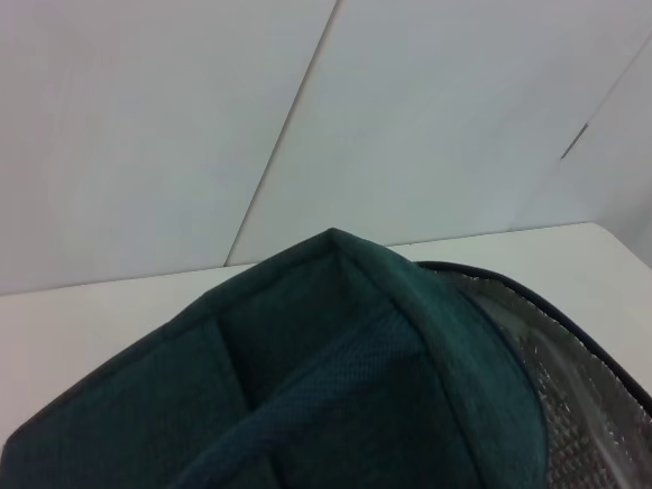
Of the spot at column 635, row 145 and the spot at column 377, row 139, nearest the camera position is the spot at column 377, row 139.
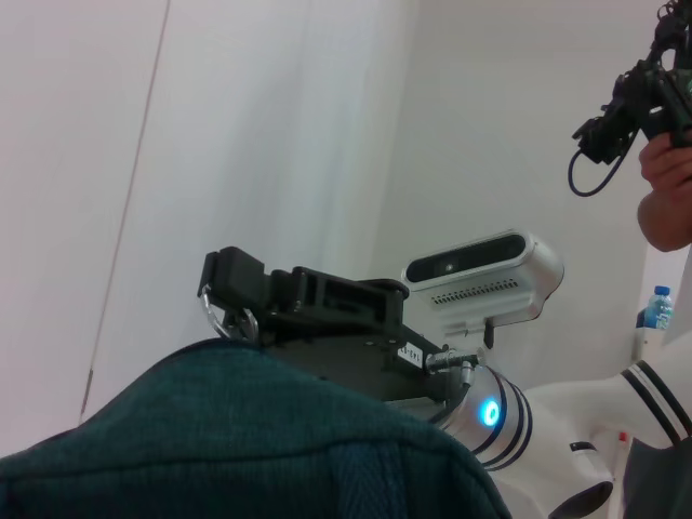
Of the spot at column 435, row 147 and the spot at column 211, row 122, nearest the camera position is the spot at column 211, row 122.
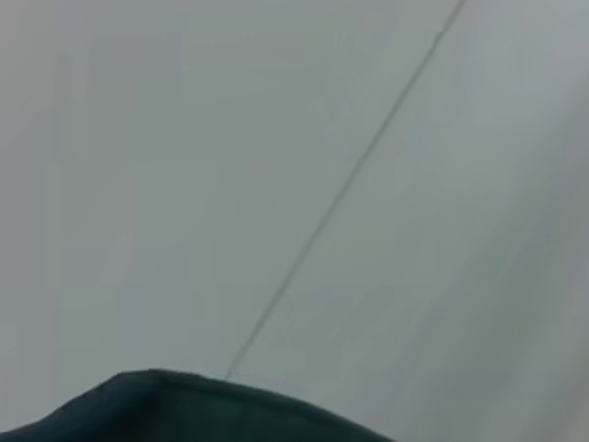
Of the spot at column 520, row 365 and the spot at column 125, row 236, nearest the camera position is the spot at column 125, row 236.
